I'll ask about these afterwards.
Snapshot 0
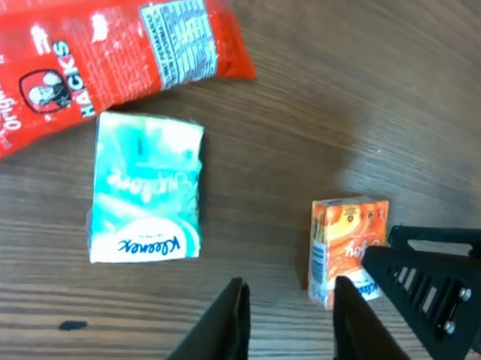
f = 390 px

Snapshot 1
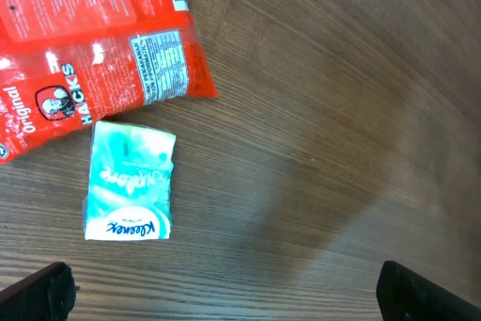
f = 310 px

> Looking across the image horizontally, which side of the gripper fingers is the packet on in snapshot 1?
left
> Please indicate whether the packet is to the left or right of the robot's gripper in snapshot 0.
right
